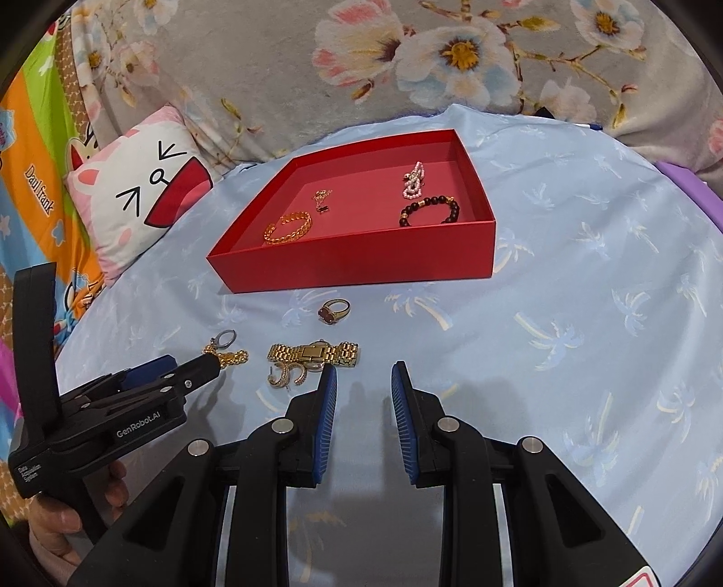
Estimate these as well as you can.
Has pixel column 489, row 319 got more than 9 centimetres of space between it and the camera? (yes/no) Yes
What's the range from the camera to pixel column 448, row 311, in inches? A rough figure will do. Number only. 7
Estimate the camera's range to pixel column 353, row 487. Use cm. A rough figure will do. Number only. 12
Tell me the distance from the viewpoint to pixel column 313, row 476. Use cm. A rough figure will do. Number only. 6
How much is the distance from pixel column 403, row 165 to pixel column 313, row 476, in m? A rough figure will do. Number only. 0.39
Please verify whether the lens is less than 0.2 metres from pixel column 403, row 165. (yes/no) No
